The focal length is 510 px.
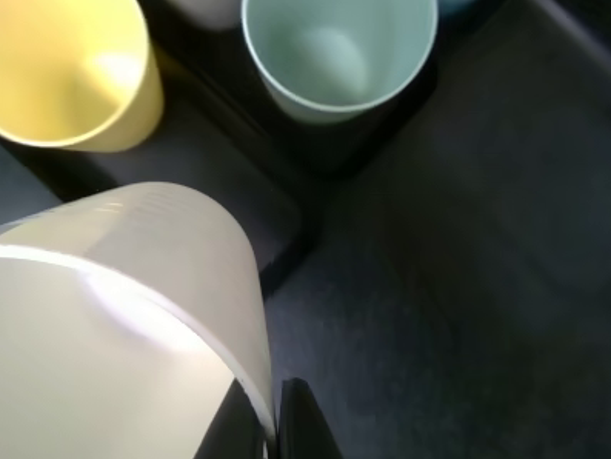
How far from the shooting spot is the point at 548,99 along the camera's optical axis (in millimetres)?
291

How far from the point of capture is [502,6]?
289mm

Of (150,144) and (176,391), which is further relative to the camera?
(150,144)

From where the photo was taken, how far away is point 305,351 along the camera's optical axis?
0.278 m

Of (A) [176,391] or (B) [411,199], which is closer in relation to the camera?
(A) [176,391]

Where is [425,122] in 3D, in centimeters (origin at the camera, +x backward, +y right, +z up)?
(-28.4, 6.6, 5.9)

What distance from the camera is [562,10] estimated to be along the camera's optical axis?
29.3 cm

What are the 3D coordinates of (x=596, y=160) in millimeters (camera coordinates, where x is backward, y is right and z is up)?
(-294, 163, 38)

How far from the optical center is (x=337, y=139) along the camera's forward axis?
27.9 centimetres

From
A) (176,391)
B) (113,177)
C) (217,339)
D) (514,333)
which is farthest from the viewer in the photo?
(514,333)

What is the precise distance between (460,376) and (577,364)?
6.7 cm

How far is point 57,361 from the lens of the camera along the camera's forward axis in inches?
4.38

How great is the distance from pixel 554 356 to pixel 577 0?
20.1 cm

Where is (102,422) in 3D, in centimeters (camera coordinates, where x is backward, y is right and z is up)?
(-11.0, -4.6, -4.3)

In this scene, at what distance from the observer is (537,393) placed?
0.955 ft

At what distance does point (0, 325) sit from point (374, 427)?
22.6cm

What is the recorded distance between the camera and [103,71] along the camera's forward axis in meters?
0.249

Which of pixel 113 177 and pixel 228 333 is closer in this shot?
pixel 228 333

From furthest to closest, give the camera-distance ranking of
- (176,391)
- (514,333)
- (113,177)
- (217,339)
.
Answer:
(514,333)
(113,177)
(176,391)
(217,339)

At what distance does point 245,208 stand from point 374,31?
0.111 metres

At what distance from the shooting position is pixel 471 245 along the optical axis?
0.288 m

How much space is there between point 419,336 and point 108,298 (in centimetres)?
19.6

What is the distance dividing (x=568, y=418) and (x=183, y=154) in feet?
0.853
